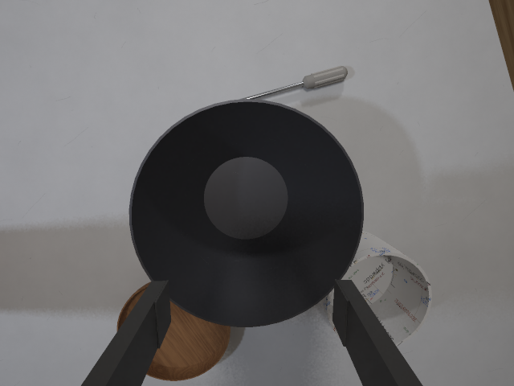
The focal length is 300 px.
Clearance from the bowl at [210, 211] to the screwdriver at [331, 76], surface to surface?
Roughly 4 centimeters.
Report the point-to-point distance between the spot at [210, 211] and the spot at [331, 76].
Roughly 18 centimeters.
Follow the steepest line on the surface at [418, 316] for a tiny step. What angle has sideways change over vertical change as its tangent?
Roughly 0°.
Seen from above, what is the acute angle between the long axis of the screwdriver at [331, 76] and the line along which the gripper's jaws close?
Roughly 16°.
